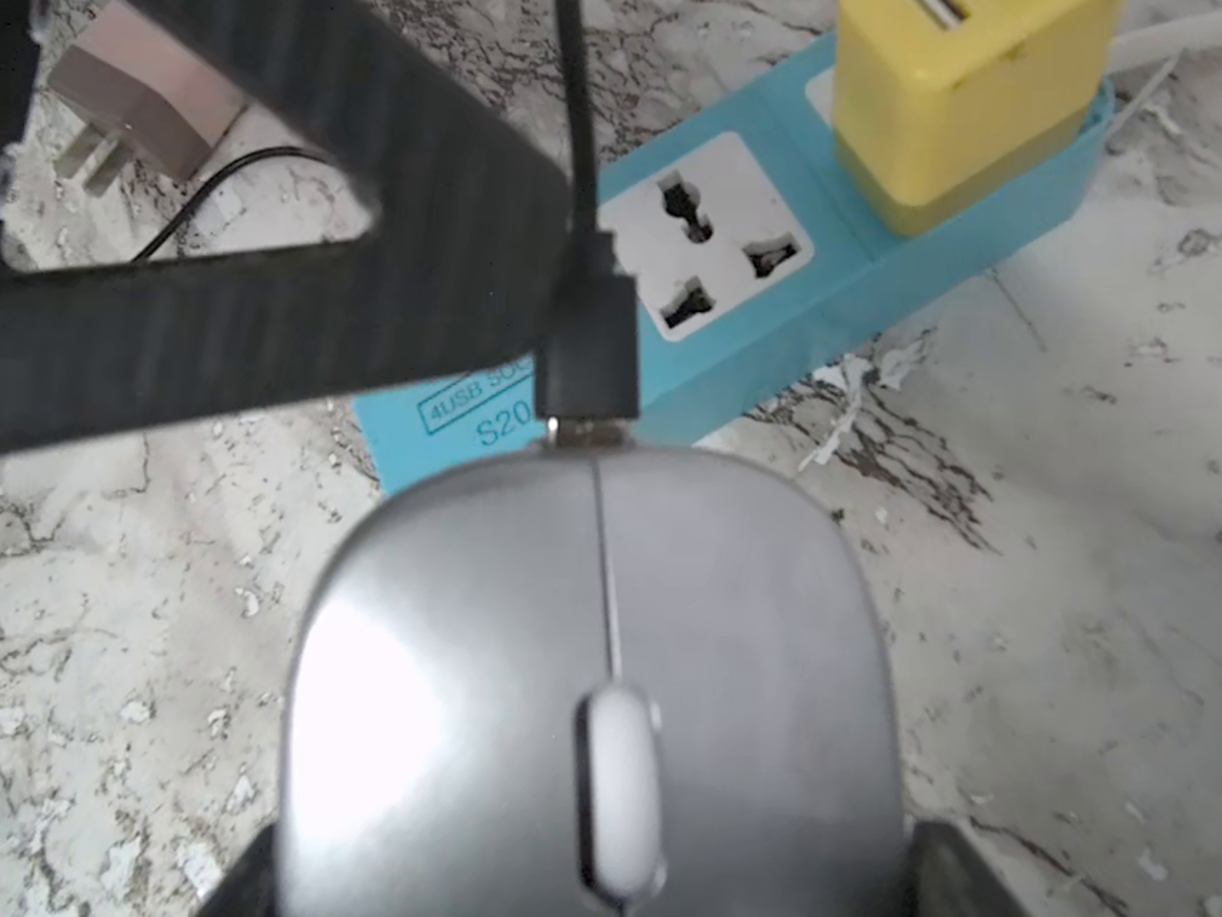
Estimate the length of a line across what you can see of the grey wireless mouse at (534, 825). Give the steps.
Physical size ≈ 5.0 cm
Edges: (280, 825), (904, 825)
Size in pixels = 904 - 280 = 624 px
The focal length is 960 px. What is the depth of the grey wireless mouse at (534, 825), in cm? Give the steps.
Depth = focal length × physical size / size in pixels = 960 × 5.0 / 624 = 7.7 cm
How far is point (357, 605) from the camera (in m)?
0.078
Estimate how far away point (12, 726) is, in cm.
22.0
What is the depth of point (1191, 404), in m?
0.186
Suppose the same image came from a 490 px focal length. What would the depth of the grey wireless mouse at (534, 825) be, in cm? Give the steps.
Depth = focal length × physical size / size in pixels = 490 × 5.0 / 624 = 3.9 cm
